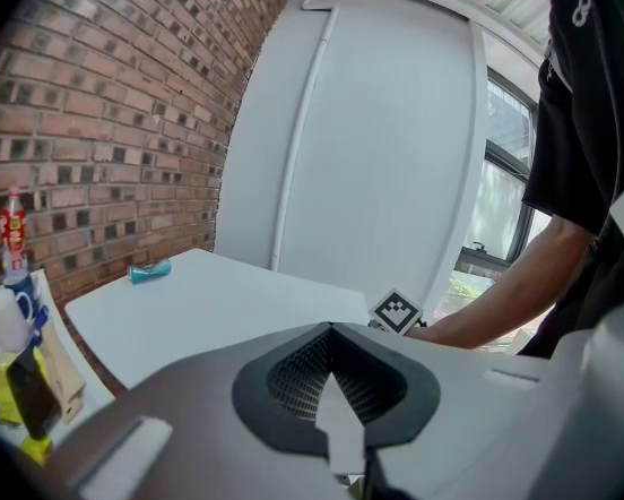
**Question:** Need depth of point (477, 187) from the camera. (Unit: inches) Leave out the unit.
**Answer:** 24.7

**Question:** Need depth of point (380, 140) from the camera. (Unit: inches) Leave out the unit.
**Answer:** 27.7

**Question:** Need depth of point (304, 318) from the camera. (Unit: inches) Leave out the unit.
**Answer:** 19.0

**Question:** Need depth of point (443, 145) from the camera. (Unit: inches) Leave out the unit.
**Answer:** 25.0

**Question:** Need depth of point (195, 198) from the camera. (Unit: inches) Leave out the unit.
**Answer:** 29.5

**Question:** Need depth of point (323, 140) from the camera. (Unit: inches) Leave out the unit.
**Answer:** 29.7

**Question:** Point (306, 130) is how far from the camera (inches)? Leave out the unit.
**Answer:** 29.8

